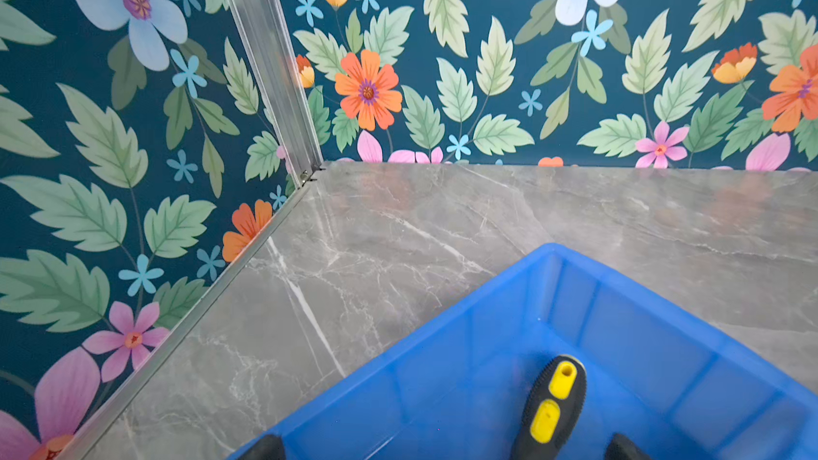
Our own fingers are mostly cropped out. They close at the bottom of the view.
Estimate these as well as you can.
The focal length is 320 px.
If the jaws kept going straight ahead, would they pass within 4.2 centimetres of the handle near x=559, y=390?
=> nope
The handle near x=559, y=390: still ahead of the fingertips after they advance 4 centimetres in the direction they face?
=> yep
Is the blue bin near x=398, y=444 less than 20 centimetres from the gripper's fingertips?
=> yep
